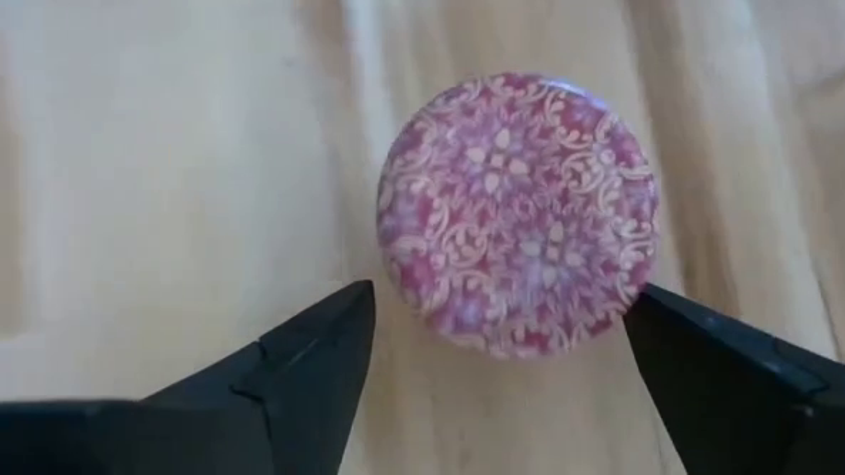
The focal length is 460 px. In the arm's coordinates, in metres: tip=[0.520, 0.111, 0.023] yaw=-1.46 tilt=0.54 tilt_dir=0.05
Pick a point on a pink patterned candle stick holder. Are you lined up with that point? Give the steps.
Pink patterned candle stick holder: at (516, 214)
Where the gripper would land: (511, 298)
Offset right in the image ≈ -0.002 m
Offset up in the image ≈ 0.015 m
Image right, in the arm's axes = (cos(yaw), sin(yaw)) = (cos(-1.46), sin(-1.46)) = (0.111, -0.994)
Image up, in the arm's axes = (-sin(yaw), cos(yaw)) = (0.994, 0.111)
Move = offset right · image right + offset up · image up = -0.002 · (0.111, -0.994) + 0.015 · (0.994, 0.111) = (0.015, 0.004) m
New position = tip + move = (0.520, 0.111) + (0.015, 0.004) = (0.535, 0.115) m
Length of the move = √(0.015² + 0.004²) = 0.016 m
Lined up (within 0.02 m)? 0.016 < 0.02, so yes
